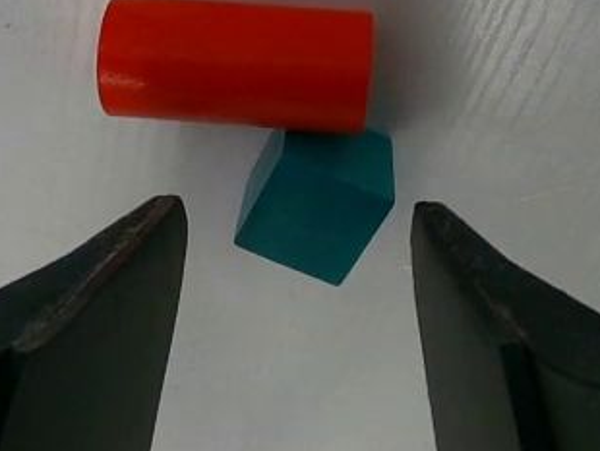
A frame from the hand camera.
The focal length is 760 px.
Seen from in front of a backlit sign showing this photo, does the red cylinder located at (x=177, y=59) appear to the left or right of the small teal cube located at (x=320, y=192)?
left

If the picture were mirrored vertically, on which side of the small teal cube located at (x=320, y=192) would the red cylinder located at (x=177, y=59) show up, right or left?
left

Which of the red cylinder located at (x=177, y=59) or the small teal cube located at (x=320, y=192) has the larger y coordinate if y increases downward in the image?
the small teal cube

